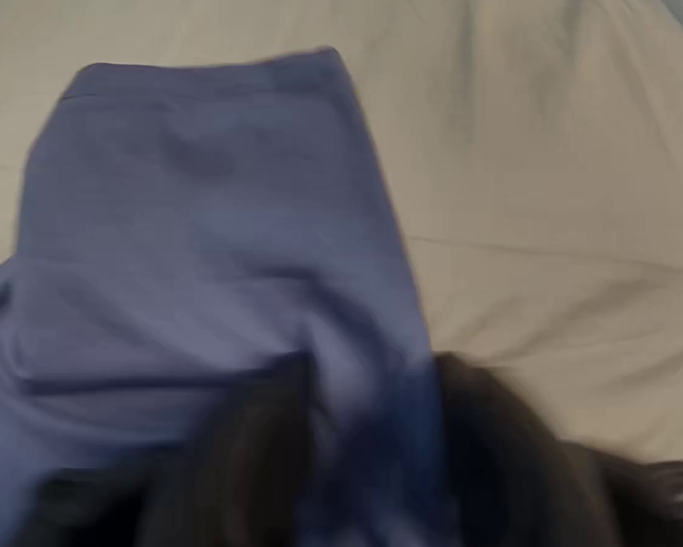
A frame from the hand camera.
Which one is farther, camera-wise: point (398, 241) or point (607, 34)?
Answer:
point (607, 34)
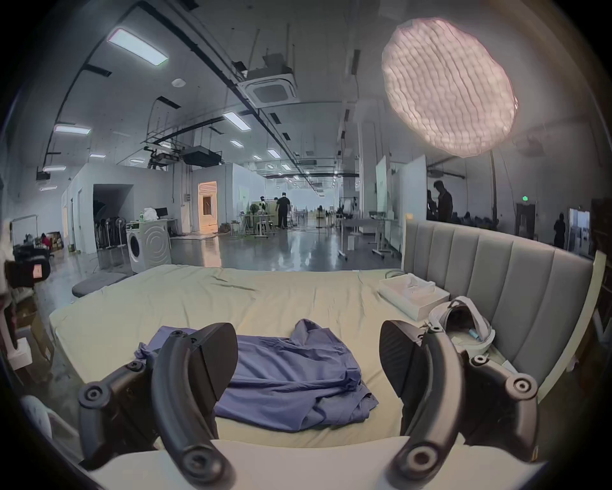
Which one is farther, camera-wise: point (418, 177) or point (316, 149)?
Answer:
point (316, 149)
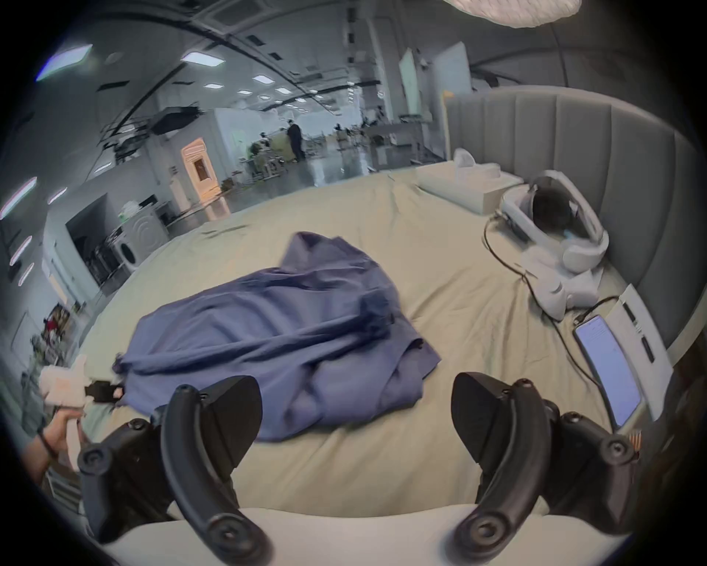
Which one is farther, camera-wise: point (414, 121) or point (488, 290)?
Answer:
point (414, 121)
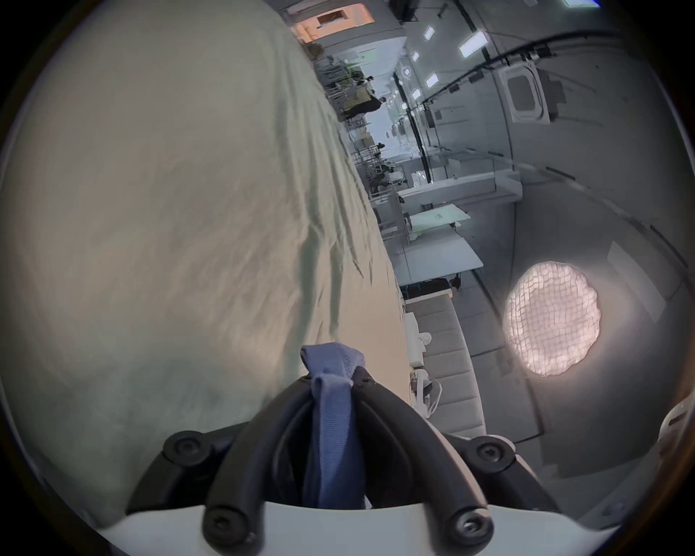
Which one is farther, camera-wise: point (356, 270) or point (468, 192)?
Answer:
point (468, 192)
